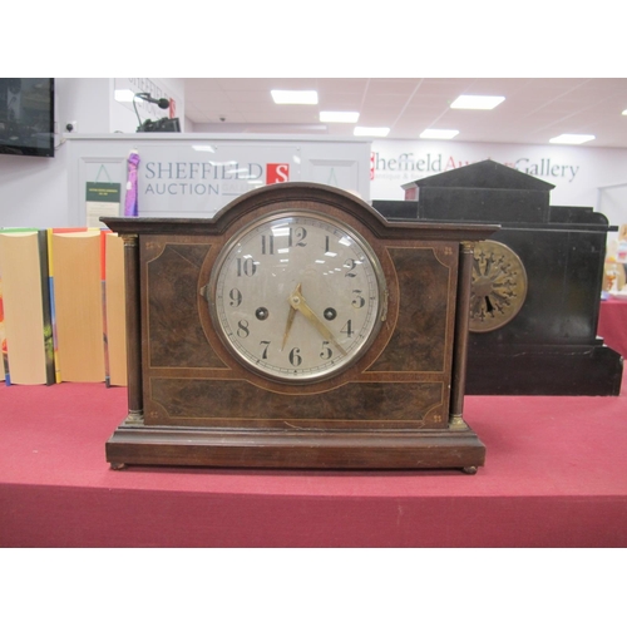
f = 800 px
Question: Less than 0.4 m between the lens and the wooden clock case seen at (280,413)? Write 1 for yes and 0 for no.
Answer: 0

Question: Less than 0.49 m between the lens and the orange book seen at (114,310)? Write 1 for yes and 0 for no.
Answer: 0

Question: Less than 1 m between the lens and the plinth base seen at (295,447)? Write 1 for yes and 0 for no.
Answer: 1

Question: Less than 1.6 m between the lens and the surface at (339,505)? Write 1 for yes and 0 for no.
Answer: 1

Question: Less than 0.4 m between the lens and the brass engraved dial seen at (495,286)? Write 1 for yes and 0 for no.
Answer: 0

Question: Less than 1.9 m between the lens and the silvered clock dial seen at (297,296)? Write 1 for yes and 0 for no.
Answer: 1

